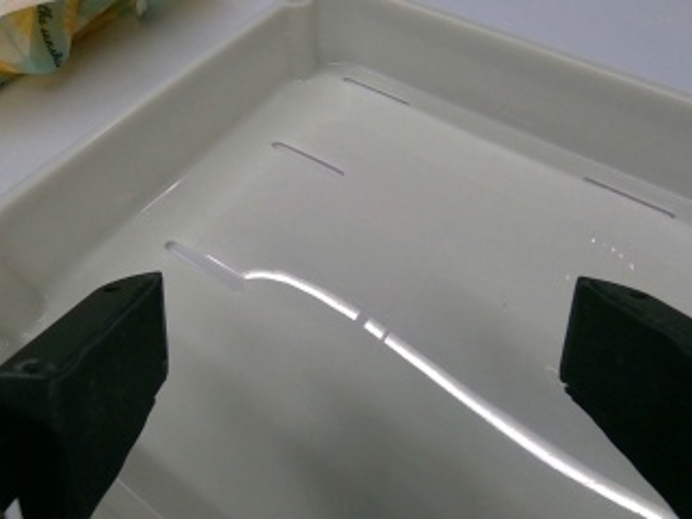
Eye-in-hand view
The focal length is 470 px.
> Depth estimate for the white plastic tray near 466,65, please.
Roughly 20.0 centimeters from the viewpoint.
> Determine whether pixel 422,148 or pixel 403,258 is closer to the camera.
Pixel 403,258, it seems.
> Which is closer to the camera if you compare pixel 543,327 and pixel 375,158?
pixel 543,327
> Which one is farther, camera-wise: pixel 507,109 or pixel 388,290?
It's pixel 507,109.
